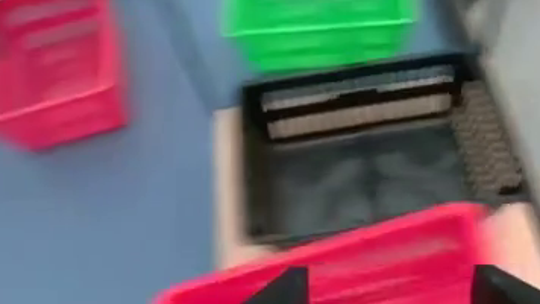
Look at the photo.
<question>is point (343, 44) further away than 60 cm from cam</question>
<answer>no</answer>
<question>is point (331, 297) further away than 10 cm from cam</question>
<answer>yes</answer>
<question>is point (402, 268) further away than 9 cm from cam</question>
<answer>yes</answer>
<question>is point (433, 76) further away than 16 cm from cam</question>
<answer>yes</answer>
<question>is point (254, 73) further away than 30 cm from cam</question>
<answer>yes</answer>
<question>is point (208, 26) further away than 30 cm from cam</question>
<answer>yes</answer>
